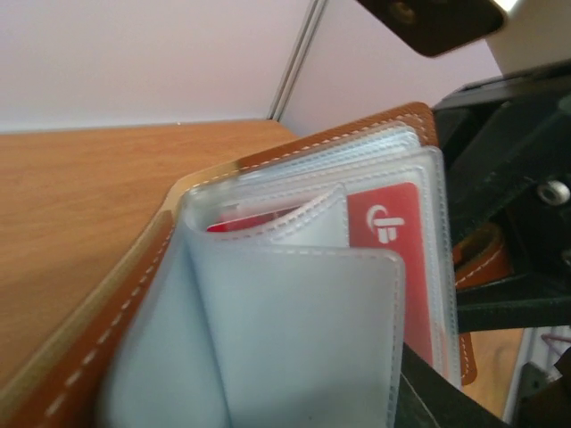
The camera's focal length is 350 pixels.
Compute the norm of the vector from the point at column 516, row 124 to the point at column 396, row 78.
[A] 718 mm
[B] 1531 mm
[A] 718 mm
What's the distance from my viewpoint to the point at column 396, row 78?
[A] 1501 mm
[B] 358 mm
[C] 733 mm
[C] 733 mm
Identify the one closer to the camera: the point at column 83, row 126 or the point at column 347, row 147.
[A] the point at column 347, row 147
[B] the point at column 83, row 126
[A] the point at column 347, row 147
